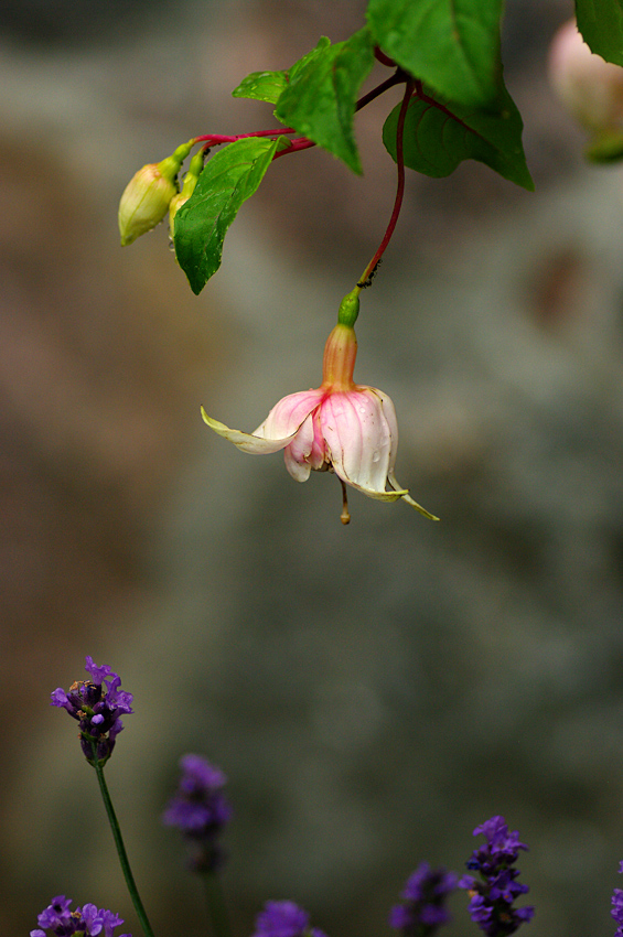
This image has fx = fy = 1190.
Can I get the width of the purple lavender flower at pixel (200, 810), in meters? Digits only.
0.021
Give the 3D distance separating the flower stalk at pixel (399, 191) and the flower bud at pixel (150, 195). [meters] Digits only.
0.057
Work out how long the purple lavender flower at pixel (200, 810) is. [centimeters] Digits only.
3.5
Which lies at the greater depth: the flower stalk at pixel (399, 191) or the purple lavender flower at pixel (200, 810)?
purple lavender flower
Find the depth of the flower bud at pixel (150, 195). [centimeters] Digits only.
26.5
